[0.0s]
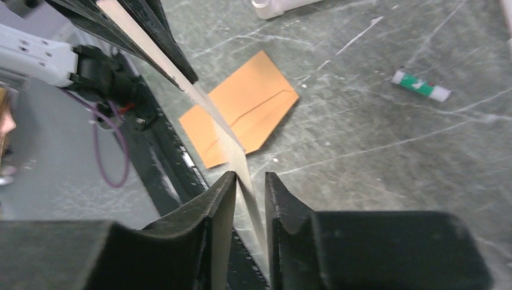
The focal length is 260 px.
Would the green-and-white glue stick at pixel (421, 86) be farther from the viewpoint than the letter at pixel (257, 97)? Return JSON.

{"estimate": false}

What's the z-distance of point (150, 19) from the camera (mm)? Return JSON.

{"estimate_mm": 120}

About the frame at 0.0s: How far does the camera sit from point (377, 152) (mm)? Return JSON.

{"estimate_mm": 423}

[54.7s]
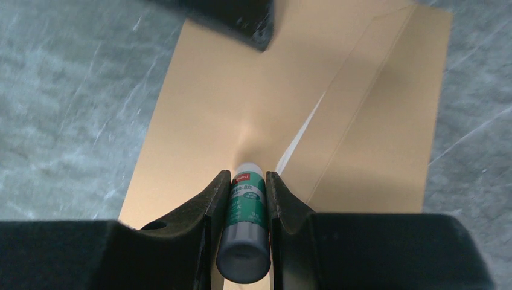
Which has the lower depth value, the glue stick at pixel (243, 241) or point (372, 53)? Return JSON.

{"estimate": "glue stick at pixel (243, 241)"}

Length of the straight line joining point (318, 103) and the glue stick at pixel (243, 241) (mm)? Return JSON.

{"estimate_mm": 92}

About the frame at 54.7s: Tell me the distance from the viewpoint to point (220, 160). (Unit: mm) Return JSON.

{"estimate_mm": 165}

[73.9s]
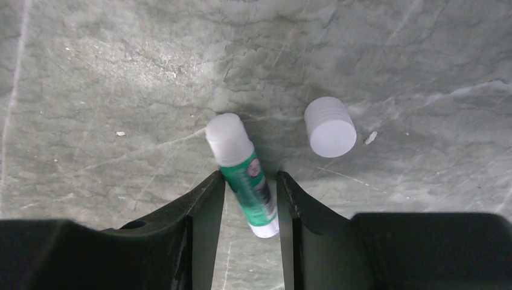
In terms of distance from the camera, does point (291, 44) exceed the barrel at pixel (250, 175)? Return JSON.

{"estimate": false}

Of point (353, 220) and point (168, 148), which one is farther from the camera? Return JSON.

{"estimate": "point (168, 148)"}

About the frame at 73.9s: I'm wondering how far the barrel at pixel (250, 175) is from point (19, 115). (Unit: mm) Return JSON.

{"estimate_mm": 121}

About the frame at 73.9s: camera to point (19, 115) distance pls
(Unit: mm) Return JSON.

{"estimate_mm": 130}

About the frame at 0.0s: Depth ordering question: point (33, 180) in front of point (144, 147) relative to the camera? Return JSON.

{"estimate": false}

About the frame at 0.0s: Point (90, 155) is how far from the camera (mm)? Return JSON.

{"estimate_mm": 593}

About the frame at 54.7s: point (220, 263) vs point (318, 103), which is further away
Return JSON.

{"estimate": "point (318, 103)"}

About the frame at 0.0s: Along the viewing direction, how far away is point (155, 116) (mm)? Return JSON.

{"estimate_mm": 550}

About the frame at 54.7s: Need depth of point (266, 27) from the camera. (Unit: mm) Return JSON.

{"estimate_mm": 130}

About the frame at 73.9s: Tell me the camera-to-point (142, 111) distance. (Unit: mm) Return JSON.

{"estimate_mm": 128}

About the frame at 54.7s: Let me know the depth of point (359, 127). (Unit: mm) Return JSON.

{"estimate_mm": 154}

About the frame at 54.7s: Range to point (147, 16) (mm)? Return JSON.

{"estimate_mm": 147}

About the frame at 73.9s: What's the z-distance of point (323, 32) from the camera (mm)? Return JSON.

{"estimate_mm": 103}

